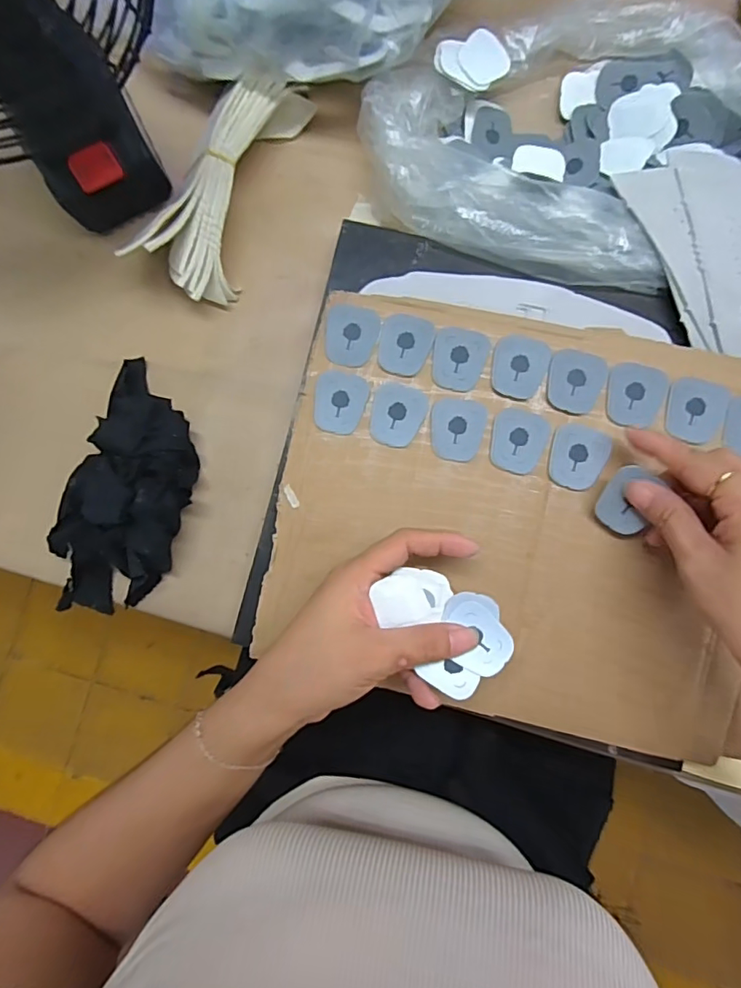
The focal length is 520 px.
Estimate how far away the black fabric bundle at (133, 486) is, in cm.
35.7
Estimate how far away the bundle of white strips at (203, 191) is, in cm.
37.2
